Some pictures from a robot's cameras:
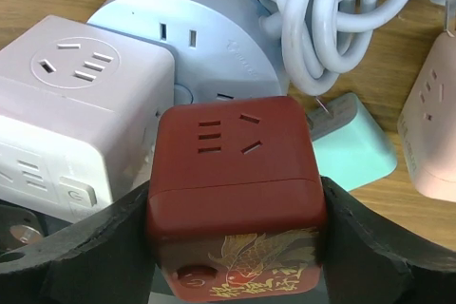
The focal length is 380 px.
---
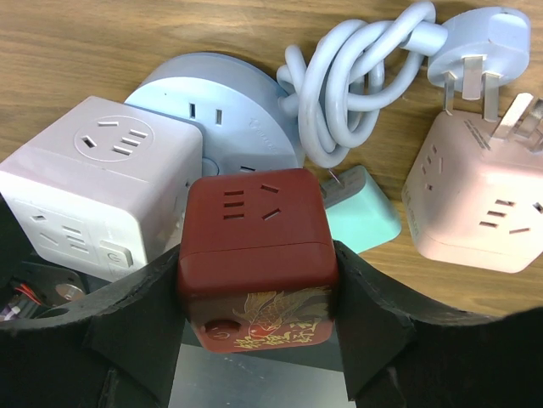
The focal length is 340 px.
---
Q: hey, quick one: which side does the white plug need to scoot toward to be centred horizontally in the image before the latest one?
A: Right.
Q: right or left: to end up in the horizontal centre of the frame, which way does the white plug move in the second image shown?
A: Right.
